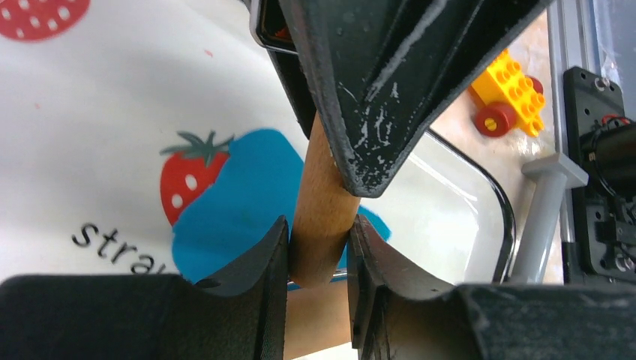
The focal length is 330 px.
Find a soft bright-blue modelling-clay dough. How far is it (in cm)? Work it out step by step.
Location: (223, 223)
Edges: (174, 239), (299, 156)
Size in the image = √((299 - 174)² + (239 - 156)²) = 150 px
Actual size ≈ 8.4 cm
Distance = focal length × actual size / size in the image = 330 × 8.4 / 150 = 18.5 cm
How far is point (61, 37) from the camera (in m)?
0.171
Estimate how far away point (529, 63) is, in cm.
31.1
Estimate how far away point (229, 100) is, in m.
0.195
